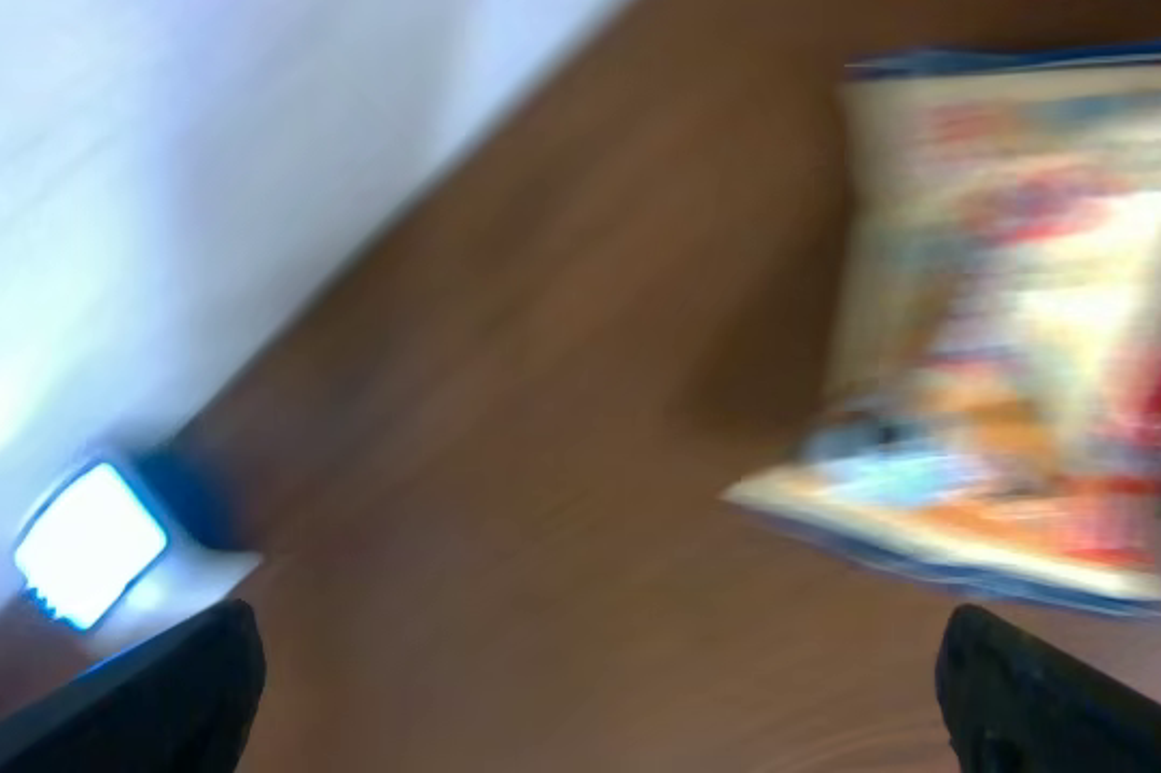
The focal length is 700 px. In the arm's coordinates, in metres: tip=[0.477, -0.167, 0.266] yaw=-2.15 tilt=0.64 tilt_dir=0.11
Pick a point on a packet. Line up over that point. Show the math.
Packet: pixel (1060, 169)
Spot straight below the gripper: (811, 501)
Gap right in the picture ~ 0.088 m
Gap up in the picture ~ 0.127 m
Picture right, in the arm's axes = (cos(yaw), sin(yaw)) = (cos(-2.15), sin(-2.15)) = (-0.547, -0.837)
Picture up, in the arm's axes = (-sin(yaw), cos(yaw)) = (0.837, -0.547)
Move = gap right * picture right + gap up * picture up = 0.088 * (-0.547, -0.837) + 0.127 * (0.837, -0.547) = (0.058, -0.143) m
Target = tip + move = (0.477, -0.167) + (0.058, -0.143) = (0.535, -0.310) m
Length of the move = sqrt(0.058**2 + (-0.143)**2) = 0.154 m
Lined up already (within 0.02 m)? 0.154 >= 0.02, so no
